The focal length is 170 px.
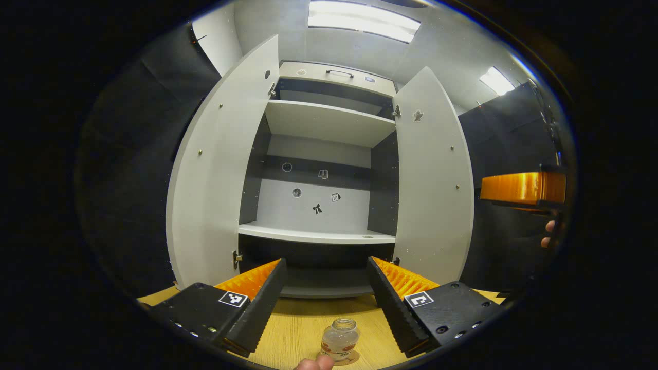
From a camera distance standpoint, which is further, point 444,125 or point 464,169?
point 444,125

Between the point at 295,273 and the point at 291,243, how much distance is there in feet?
0.473

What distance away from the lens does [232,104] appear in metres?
0.214

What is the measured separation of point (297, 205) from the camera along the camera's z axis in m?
0.655

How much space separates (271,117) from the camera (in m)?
0.523

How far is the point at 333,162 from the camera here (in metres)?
0.704

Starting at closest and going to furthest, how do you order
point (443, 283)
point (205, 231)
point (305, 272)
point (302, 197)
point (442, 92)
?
point (205, 231), point (443, 283), point (442, 92), point (305, 272), point (302, 197)

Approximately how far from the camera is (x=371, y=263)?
5.26 inches

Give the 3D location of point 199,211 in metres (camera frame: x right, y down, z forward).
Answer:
(-0.186, 0.037, 0.174)

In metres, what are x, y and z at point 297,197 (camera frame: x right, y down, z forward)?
(-0.139, 0.043, 0.658)

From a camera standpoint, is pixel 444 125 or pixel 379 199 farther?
pixel 379 199

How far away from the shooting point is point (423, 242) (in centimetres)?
33.7

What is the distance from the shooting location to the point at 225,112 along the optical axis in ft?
0.658

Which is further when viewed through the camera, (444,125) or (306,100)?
(306,100)

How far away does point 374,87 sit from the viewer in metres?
0.529

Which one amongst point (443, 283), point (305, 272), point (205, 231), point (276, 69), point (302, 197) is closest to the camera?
point (205, 231)

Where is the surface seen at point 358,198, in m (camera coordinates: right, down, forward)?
(0.112, 0.051, 0.712)

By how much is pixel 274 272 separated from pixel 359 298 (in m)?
0.633

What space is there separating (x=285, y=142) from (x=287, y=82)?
0.951ft

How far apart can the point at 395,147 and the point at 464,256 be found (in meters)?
0.453

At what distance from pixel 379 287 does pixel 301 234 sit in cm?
34.7

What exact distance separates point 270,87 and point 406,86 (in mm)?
459

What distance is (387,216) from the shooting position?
1.768ft
